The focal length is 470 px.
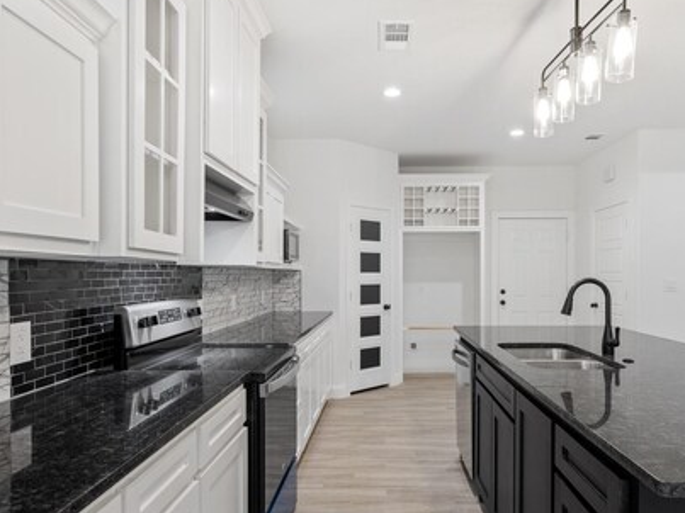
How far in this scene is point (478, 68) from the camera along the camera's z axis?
3317 mm

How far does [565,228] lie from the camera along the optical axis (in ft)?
19.9

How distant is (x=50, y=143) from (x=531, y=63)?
9.84ft

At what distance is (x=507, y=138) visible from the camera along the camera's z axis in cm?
502

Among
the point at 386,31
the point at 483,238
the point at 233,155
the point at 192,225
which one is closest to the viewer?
the point at 192,225

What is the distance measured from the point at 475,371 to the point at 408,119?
2.70 metres

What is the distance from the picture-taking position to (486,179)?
5844 millimetres

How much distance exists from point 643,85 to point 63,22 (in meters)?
3.85

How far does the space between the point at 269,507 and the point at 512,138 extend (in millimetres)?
4378

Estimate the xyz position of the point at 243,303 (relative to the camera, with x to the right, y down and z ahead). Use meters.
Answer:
(-0.79, 0.39, 3.91)

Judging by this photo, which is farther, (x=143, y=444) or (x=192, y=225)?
(x=192, y=225)

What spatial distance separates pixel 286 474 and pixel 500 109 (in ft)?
11.2

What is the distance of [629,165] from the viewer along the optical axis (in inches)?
190

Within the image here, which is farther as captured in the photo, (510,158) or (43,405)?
(510,158)

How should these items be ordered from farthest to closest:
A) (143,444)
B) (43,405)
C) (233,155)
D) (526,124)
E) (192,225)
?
(526,124)
(233,155)
(192,225)
(43,405)
(143,444)

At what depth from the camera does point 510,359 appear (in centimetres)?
202

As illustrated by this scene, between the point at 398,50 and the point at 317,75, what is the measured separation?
741 mm

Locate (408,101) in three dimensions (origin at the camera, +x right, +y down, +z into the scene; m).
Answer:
(0.56, -1.28, 3.98)

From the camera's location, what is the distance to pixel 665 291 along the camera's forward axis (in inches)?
180

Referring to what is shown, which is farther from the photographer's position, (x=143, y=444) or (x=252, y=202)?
(x=252, y=202)

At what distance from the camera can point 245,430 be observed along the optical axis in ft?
6.15

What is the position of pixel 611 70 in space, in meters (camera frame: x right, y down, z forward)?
(1.11, -0.76, 1.92)

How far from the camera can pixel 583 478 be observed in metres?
1.16
